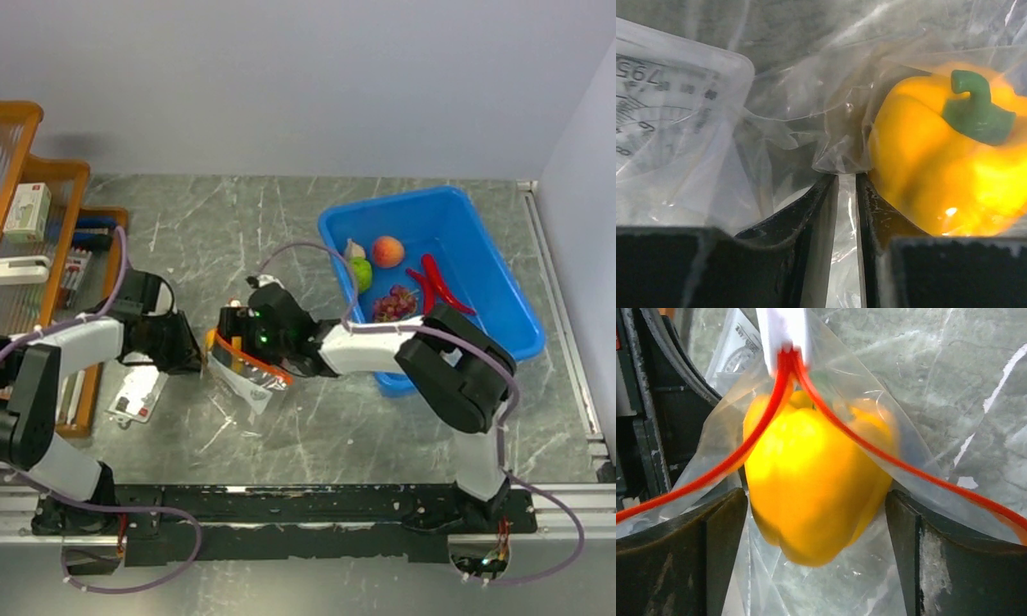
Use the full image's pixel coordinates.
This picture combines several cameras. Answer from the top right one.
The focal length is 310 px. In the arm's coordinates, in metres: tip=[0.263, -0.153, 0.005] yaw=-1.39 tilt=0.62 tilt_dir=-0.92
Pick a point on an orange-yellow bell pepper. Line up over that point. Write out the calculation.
Orange-yellow bell pepper: pixel (961, 167)
Spot straight below the gripper: (844, 176)
Gap right in the image ≈ 0.014 m
Gap up in the image ≈ 0.038 m
Image right, in the arm's axes = (cos(yaw), sin(yaw)) = (cos(-1.39), sin(-1.39)) = (0.180, -0.984)
Image up, in the arm's axes = (-sin(yaw), cos(yaw)) = (0.984, 0.180)
Move = gap right × image right + gap up × image up = 0.014 × (0.180, -0.984) + 0.038 × (0.984, 0.180) = (0.040, -0.007) m
Target = tip + move = (0.263, -0.153) + (0.040, -0.007) = (0.303, -0.160) m
Length of the move = √(0.040² + (-0.007)²) = 0.041 m
Lined up to begin with (within 0.02 m)? 0.041 ≥ 0.02, so no
